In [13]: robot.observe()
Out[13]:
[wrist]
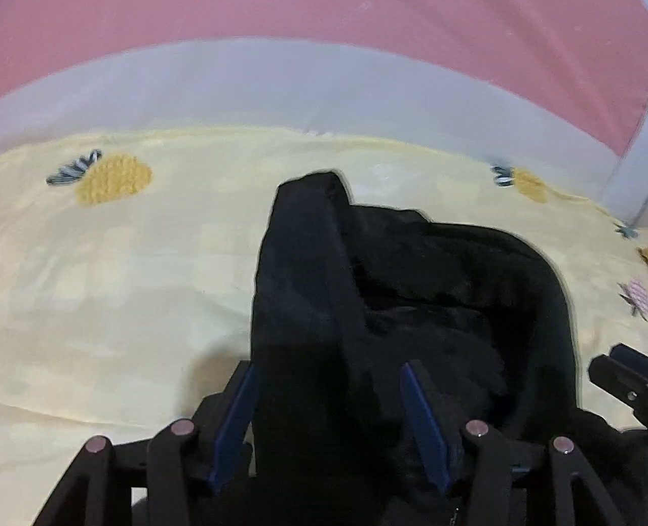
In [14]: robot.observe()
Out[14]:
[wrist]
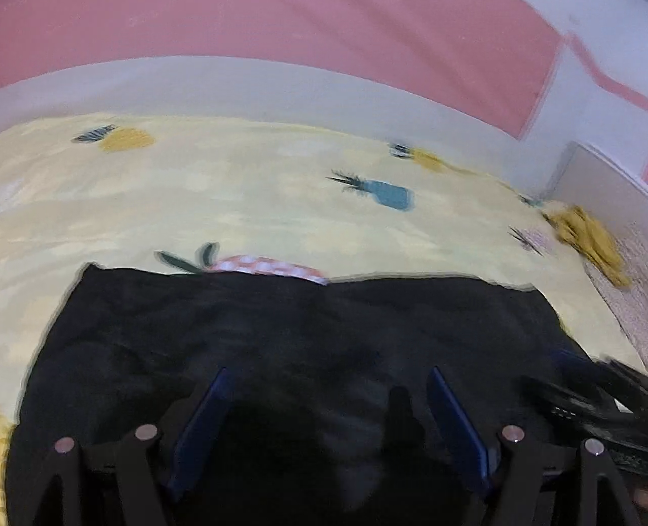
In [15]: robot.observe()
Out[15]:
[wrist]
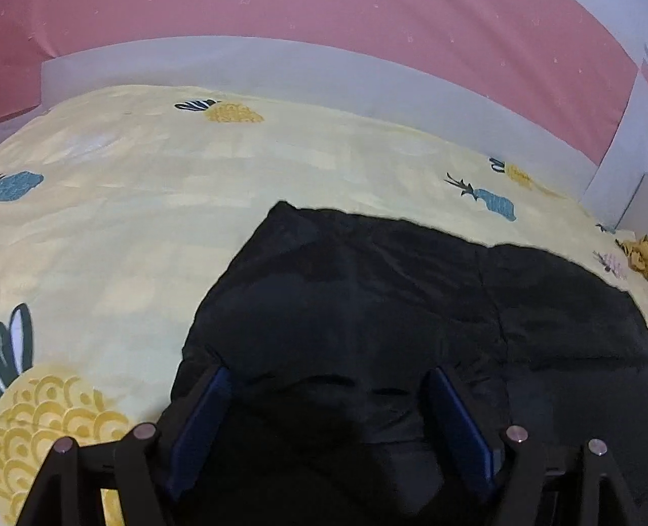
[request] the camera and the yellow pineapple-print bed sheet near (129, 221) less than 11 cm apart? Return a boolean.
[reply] false
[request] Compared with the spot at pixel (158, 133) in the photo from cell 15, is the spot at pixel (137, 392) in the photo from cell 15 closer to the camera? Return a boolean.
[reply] true
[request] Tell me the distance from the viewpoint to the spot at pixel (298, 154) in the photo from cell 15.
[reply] Looks like 45.2 cm.
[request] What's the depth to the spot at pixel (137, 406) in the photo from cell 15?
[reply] Roughly 13.5 cm from the viewpoint.
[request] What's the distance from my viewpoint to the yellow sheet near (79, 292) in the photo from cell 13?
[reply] I'd say 23.1 cm.
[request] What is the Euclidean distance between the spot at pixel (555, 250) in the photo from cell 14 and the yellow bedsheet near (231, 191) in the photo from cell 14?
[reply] Estimated: 84.6 cm.
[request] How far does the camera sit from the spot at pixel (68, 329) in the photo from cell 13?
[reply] Roughly 20.4 cm.
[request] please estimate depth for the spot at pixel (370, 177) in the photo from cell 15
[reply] 44.9 cm or so.
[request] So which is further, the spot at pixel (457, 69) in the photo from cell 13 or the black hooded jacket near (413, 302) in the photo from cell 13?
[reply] The spot at pixel (457, 69) in the photo from cell 13, it's more distant.
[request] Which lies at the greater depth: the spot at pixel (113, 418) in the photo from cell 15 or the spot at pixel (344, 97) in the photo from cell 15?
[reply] It's the spot at pixel (344, 97) in the photo from cell 15.
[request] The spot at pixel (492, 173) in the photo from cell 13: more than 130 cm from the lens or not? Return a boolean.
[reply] false
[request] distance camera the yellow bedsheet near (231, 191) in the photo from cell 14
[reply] That's 45.2 cm.
